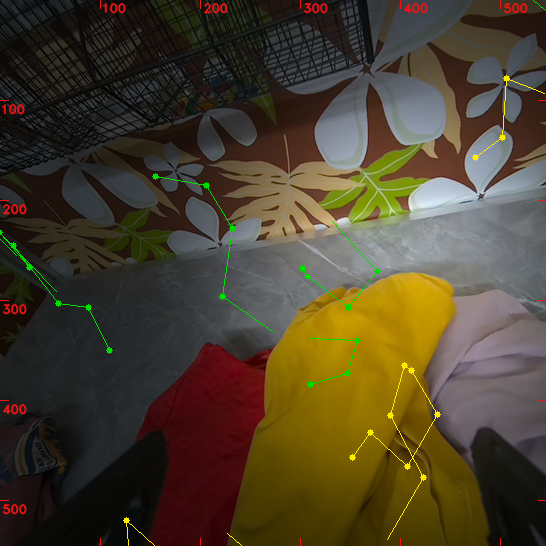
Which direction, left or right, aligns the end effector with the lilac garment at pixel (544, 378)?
That's right.
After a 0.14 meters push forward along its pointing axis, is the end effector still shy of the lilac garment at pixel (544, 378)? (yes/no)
no
